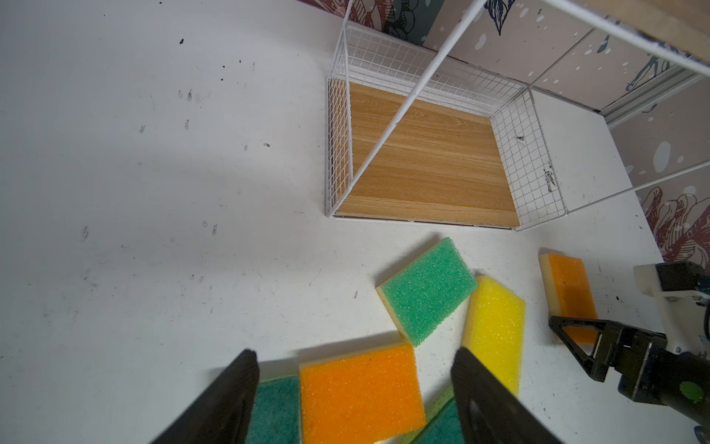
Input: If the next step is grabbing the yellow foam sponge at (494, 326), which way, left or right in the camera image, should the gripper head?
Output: Right
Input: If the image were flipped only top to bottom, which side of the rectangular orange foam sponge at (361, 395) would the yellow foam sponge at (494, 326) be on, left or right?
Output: Right
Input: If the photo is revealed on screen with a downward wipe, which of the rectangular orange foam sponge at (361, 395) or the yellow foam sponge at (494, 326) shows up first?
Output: The yellow foam sponge
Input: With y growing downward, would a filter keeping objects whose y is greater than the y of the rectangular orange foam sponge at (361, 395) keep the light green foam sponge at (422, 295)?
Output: No
